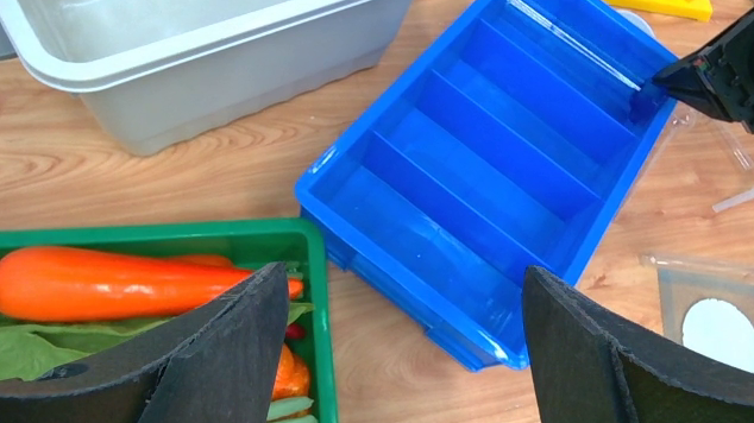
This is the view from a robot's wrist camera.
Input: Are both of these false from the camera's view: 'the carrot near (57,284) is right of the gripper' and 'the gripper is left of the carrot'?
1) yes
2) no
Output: 1)
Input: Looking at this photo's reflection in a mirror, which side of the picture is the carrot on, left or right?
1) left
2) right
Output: 2)
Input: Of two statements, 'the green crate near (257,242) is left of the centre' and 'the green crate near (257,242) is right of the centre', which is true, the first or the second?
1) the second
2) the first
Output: 2)
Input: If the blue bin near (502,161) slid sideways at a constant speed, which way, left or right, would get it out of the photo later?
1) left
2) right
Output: 1)
